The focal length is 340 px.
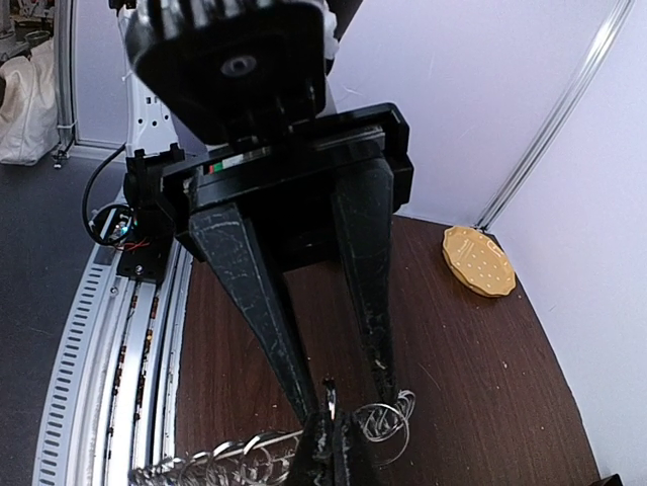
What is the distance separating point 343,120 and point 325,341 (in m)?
0.384

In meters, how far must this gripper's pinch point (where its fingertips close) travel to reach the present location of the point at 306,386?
0.015

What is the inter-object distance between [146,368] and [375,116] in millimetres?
380

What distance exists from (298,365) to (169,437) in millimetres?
312

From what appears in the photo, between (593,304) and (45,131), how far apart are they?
3.606ft

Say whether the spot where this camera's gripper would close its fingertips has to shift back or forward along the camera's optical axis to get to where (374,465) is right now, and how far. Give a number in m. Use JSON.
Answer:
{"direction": "back", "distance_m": 0.029}

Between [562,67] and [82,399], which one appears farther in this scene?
[562,67]

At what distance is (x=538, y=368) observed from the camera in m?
0.545

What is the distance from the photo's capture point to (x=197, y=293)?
0.445m

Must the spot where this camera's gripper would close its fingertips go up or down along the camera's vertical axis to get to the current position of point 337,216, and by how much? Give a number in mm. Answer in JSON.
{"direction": "up", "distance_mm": 62}

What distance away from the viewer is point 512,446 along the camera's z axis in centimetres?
41.3

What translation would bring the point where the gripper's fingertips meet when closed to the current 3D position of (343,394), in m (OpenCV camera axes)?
(0.019, 0.143, 0.319)

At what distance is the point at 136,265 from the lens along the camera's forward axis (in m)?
0.425

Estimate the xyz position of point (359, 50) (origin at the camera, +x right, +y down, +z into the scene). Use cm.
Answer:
(5.6, -33.2, 53.7)

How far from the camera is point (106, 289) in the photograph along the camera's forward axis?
15.36 inches

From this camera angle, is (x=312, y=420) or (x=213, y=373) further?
(x=213, y=373)

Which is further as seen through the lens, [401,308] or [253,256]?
[401,308]

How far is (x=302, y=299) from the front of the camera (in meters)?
0.498

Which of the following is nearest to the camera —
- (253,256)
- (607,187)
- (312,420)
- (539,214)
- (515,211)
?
(312,420)

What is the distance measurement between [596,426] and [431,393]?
388 mm

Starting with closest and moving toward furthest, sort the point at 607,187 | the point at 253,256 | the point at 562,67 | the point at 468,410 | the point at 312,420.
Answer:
the point at 312,420 → the point at 253,256 → the point at 468,410 → the point at 607,187 → the point at 562,67

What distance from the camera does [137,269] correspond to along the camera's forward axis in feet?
1.381

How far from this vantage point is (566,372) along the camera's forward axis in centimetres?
55.3

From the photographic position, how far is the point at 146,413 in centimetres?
31.1

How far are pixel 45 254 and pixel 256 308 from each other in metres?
0.476

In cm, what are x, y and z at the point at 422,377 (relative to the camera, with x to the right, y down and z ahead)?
(13.9, 20.1, 46.4)

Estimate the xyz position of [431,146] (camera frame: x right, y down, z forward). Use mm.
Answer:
(222, -201, 697)
